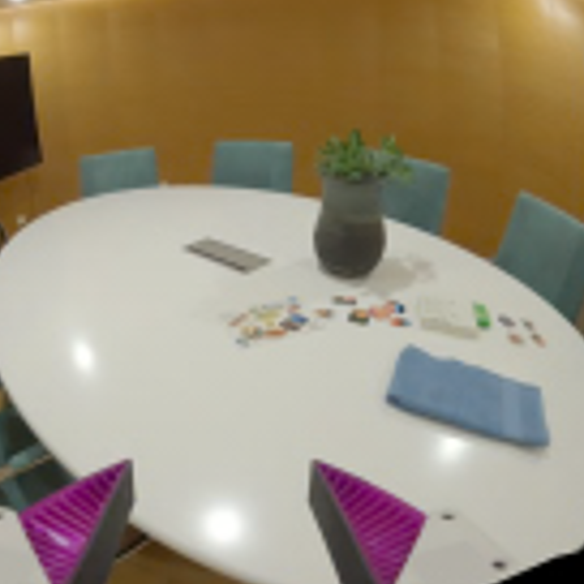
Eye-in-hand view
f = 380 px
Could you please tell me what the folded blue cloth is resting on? The white table
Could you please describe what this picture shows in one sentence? A two-fingered gripper with magenta ribbed pads faces a white oval table holding a potted plant, a folded blue cloth and many small colourful pieces, with teal chairs and a wood-toned wall behind.
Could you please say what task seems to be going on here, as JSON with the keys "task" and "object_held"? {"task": "unclear; the open gripper is over a table with scattered small items and a folded cloth", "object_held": null}
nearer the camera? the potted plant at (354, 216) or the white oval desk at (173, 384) The potted plant at (354, 216) and the white oval desk at (173, 384) differ in depth, and the closer of them is the white oval desk.
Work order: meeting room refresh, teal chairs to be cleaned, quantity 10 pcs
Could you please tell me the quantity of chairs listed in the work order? 10 pcs
